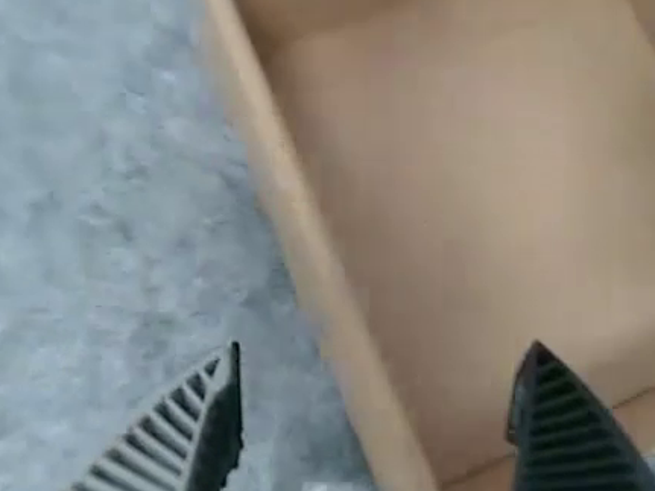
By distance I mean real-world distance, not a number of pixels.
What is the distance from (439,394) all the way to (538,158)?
4.17 inches

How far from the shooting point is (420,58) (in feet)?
0.96

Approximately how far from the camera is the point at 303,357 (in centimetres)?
22.8

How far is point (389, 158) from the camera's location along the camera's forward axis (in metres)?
0.28

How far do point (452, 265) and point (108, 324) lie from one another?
127mm

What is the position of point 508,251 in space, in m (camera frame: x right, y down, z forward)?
(0.070, 0.002, 0.266)

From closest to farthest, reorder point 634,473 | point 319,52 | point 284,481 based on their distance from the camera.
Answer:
1. point 634,473
2. point 284,481
3. point 319,52

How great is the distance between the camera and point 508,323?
25.5 cm

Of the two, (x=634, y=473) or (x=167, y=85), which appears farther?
(x=167, y=85)

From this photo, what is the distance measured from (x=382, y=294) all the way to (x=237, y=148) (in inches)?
2.99

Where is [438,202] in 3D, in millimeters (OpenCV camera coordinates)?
(44, -17, 271)

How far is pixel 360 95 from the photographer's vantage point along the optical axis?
28.5 centimetres

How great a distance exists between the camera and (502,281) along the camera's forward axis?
261 mm

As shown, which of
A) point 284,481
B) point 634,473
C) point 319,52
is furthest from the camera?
point 319,52

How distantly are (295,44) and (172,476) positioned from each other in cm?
22.6

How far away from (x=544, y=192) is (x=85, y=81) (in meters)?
0.18

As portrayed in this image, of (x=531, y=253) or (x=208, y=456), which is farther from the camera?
(x=531, y=253)

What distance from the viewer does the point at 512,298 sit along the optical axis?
0.26 metres

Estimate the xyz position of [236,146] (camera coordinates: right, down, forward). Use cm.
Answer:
(-3.4, -3.6, 25.6)

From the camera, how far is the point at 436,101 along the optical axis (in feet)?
0.94

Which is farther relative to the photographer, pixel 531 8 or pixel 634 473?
pixel 531 8

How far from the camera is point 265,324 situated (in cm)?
23.0

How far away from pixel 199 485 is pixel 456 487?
0.486 feet
